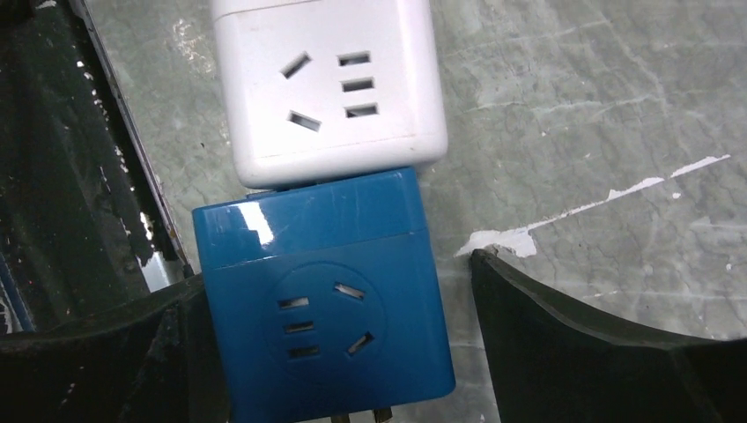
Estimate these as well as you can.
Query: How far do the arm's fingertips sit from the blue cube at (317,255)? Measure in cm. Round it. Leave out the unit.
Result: 6
